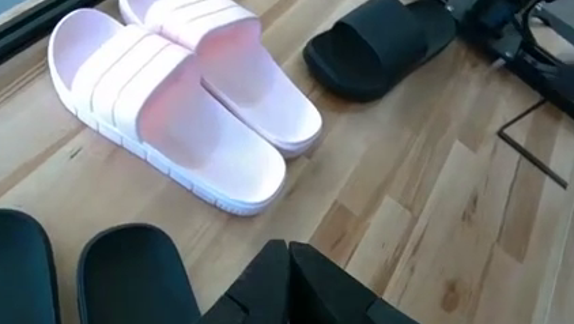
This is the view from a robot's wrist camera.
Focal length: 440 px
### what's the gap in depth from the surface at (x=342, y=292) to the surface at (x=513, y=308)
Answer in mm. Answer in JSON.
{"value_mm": 399}

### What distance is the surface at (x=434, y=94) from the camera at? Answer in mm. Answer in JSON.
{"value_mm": 597}

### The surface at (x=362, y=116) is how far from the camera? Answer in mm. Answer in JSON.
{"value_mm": 523}

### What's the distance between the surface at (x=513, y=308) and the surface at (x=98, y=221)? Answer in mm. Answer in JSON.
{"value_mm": 428}

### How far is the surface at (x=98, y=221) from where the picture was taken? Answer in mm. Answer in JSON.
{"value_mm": 344}

